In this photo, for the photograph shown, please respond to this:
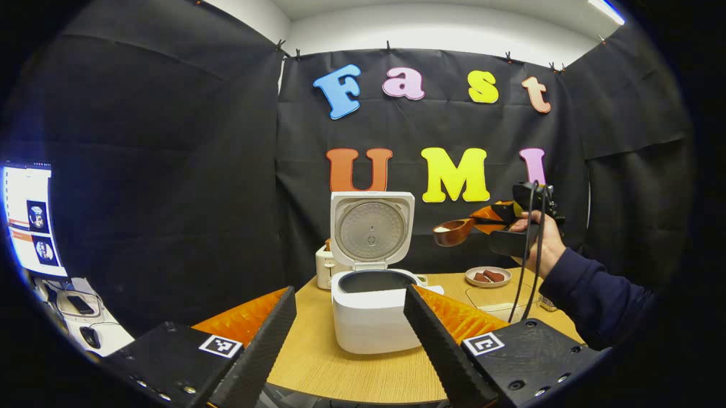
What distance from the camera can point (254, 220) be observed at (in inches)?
37.04

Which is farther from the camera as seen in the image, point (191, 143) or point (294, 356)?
point (191, 143)

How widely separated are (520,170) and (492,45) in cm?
103.9

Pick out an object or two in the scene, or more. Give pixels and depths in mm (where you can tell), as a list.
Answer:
- wooden spoon (453, 234): 423 mm
- white container (325, 266): 763 mm
- white rice cooker (368, 319): 370 mm
- wooden table (343, 366)

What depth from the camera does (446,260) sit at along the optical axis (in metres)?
1.057

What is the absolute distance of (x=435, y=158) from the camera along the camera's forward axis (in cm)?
108.4

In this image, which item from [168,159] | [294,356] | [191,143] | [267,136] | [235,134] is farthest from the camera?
[267,136]

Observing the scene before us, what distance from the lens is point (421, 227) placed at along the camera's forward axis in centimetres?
108.1

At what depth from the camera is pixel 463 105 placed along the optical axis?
104.5 cm

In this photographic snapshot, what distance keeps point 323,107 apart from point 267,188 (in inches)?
21.84

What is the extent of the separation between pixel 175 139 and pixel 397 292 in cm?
82.2

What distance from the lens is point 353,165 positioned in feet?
3.618

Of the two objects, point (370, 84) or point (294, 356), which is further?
point (370, 84)

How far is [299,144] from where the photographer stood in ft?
3.570

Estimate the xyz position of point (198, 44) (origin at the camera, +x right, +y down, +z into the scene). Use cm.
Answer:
(-62.7, -67.7, 48.9)

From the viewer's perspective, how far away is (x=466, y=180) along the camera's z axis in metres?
1.065

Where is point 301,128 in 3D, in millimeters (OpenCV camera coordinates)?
(-315, -437, 1087)
